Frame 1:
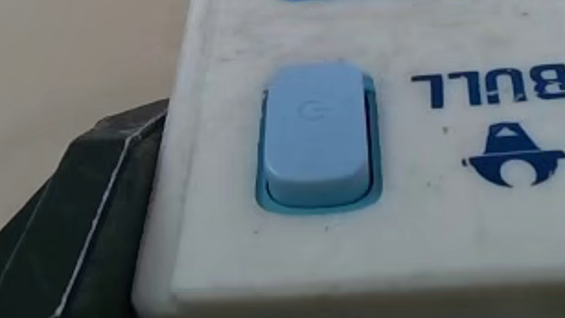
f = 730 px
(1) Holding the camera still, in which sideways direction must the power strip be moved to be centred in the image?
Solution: left
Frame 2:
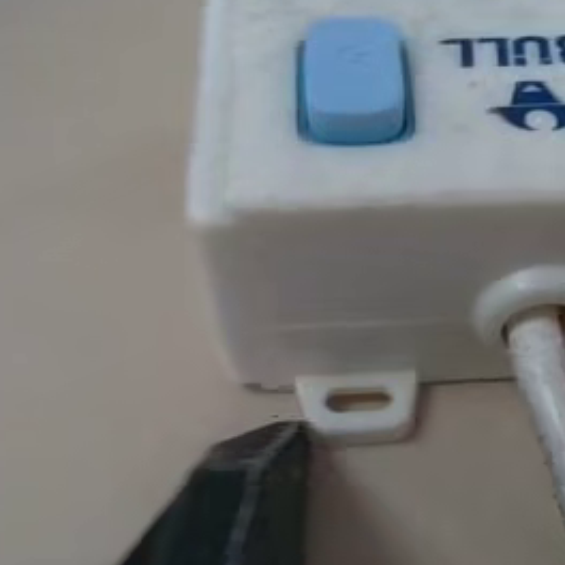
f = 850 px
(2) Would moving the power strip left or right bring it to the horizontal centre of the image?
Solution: left
